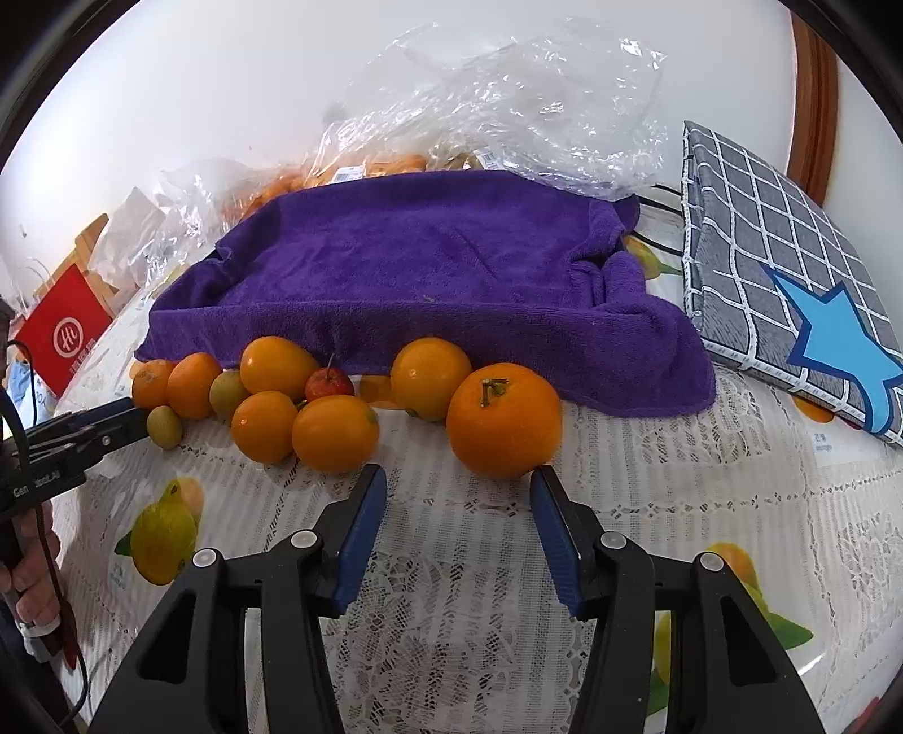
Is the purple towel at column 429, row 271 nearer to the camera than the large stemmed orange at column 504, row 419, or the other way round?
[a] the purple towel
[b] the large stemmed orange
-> [b]
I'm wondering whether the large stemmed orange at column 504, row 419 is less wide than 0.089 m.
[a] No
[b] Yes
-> [b]
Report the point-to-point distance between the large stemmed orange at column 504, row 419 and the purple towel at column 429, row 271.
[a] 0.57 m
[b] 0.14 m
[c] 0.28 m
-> [b]
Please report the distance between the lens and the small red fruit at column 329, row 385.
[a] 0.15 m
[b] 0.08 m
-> [a]
